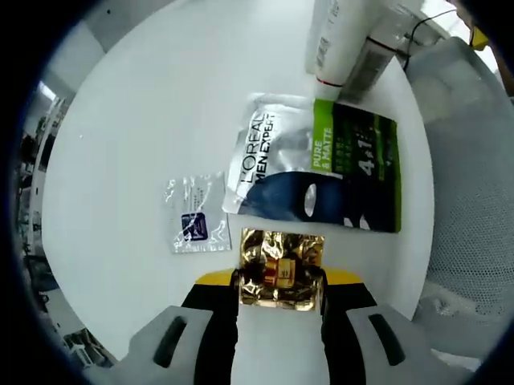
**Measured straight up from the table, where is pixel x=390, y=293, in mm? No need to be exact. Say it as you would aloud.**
Zero millimetres.

